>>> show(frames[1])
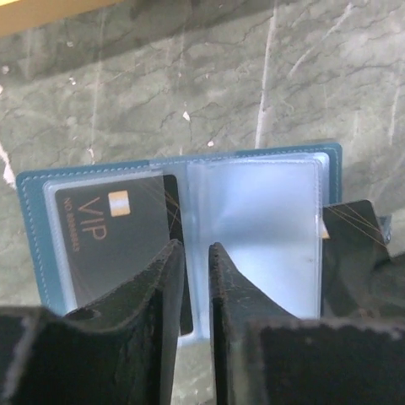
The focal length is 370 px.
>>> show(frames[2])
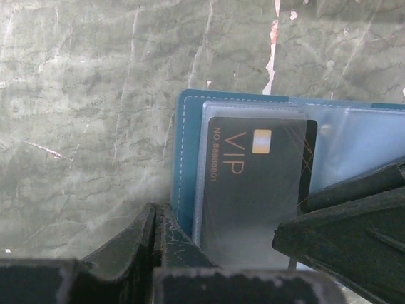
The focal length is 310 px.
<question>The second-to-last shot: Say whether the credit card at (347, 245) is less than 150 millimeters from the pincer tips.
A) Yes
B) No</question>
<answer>A</answer>
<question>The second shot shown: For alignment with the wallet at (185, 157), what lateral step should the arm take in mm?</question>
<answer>14 millimeters to the right</answer>
